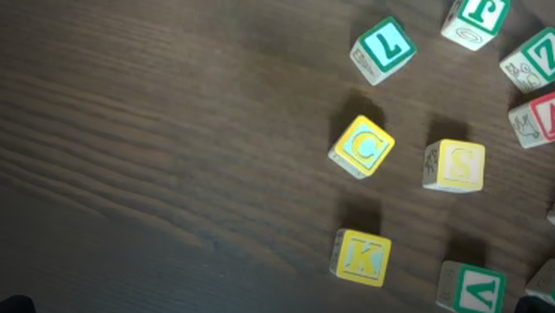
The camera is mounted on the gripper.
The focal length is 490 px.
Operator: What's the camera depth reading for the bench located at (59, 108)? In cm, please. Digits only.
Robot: 34.0
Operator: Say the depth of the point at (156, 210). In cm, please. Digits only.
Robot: 33.3
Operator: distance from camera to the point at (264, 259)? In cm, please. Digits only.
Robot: 33.2
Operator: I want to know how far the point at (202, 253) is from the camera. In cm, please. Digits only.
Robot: 33.1
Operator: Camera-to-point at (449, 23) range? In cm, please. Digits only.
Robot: 34.6
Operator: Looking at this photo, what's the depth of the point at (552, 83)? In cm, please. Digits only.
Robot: 35.8
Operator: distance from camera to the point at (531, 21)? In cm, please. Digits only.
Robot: 36.4
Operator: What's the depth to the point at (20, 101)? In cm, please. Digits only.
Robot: 34.0
